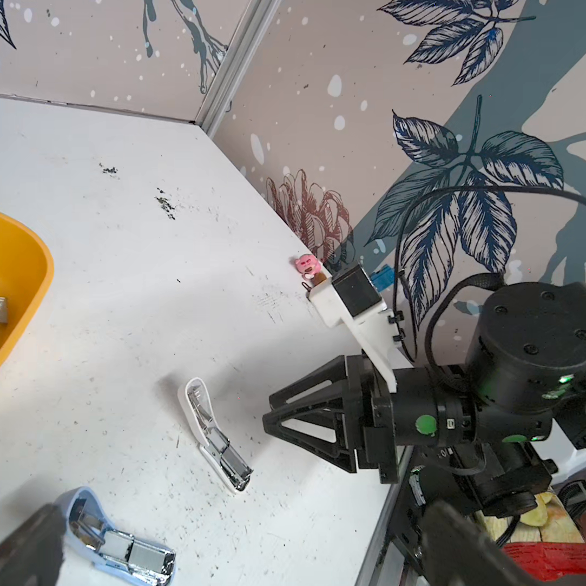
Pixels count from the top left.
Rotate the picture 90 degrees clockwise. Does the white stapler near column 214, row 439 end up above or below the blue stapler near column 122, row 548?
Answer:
below
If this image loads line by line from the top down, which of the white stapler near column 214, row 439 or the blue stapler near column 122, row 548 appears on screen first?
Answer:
the white stapler
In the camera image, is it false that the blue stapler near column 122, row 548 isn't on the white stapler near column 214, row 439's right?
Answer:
no
